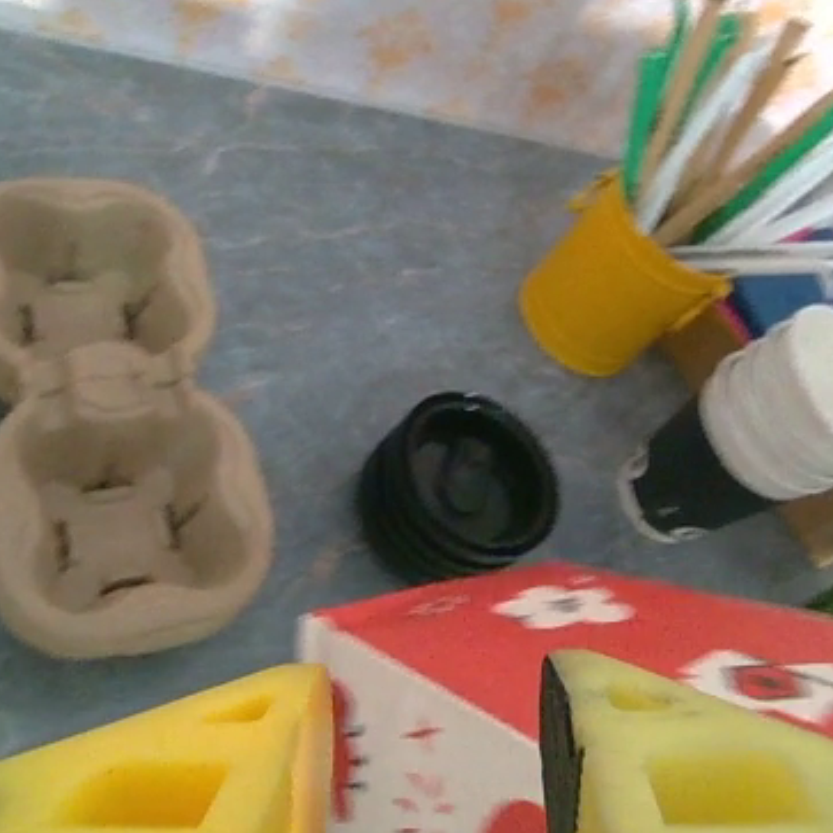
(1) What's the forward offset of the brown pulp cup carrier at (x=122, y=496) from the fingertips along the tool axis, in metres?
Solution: 0.256 metres
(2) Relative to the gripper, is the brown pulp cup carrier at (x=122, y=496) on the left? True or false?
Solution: True
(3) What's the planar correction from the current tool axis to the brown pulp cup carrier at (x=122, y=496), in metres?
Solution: 0.136 metres left and 0.149 metres down
